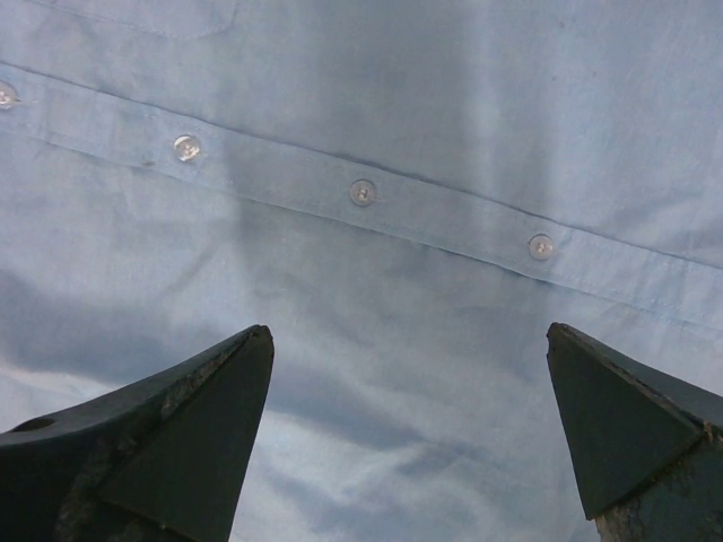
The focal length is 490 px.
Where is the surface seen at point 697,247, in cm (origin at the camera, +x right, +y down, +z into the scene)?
(16.9, -1.2, 22.8)

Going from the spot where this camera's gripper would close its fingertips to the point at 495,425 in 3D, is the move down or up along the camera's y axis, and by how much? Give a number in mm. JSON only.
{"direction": "down", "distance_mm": 59}

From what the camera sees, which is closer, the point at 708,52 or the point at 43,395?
the point at 708,52

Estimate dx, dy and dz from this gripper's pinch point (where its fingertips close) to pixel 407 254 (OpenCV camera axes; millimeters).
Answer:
(8, -28, 88)

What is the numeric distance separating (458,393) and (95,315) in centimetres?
18.3

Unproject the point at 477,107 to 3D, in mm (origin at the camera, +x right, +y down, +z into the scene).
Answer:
(54, -76, 224)

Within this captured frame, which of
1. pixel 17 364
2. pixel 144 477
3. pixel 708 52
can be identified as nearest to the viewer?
pixel 144 477

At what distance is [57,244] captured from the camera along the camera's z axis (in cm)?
24.8

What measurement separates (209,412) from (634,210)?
213mm

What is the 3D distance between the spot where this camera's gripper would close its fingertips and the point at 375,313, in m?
0.094

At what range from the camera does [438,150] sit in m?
0.228

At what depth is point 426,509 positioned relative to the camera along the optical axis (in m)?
0.252

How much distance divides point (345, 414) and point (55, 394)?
5.86 inches

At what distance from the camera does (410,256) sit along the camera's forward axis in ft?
0.777

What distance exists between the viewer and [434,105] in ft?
0.737

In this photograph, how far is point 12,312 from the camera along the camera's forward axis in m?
0.256

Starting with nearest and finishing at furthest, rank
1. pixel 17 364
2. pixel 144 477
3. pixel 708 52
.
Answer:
1. pixel 144 477
2. pixel 708 52
3. pixel 17 364

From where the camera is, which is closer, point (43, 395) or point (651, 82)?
point (651, 82)

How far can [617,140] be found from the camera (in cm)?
22.2

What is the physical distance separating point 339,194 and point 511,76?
0.097m

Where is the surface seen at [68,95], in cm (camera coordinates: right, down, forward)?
(-13.2, -8.0, 23.5)

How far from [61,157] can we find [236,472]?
18.8cm

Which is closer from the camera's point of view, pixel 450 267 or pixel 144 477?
pixel 144 477

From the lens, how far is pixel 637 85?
218 millimetres

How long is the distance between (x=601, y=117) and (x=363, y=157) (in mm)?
115

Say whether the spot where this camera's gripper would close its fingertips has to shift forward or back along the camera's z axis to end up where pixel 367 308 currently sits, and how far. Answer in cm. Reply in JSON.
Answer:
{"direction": "forward", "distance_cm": 9.4}

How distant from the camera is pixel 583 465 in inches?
4.50
